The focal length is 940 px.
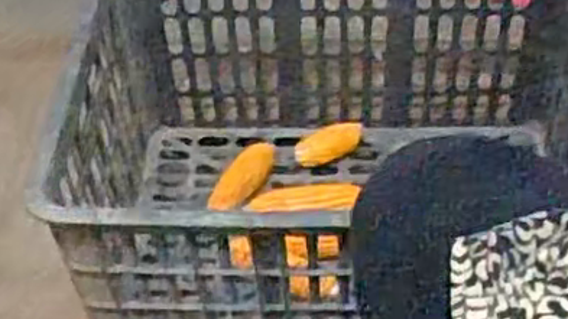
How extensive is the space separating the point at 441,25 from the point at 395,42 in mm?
75

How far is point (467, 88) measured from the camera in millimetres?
1086

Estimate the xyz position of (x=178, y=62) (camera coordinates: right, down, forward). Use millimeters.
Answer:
(-121, -111, 1081)

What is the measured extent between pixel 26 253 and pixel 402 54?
482mm

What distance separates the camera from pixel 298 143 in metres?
1.095

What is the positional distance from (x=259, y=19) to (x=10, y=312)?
0.414 metres

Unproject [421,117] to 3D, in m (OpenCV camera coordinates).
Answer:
(0.172, -0.052, 1.164)

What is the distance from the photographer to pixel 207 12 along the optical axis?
1.018 m

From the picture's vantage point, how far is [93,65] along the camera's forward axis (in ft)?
2.925

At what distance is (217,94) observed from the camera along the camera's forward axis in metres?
1.128

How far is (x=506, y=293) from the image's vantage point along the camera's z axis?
0.435 metres

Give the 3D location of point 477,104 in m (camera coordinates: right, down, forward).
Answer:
(0.230, -0.065, 1.100)

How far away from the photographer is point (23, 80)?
1.320 metres

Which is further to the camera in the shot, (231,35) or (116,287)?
(231,35)

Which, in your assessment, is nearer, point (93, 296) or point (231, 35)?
point (93, 296)

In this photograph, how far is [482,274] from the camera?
17.66 inches

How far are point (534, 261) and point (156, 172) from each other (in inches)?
28.56

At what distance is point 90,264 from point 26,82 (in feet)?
2.001

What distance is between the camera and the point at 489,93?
1087mm

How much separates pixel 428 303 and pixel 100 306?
0.311 m
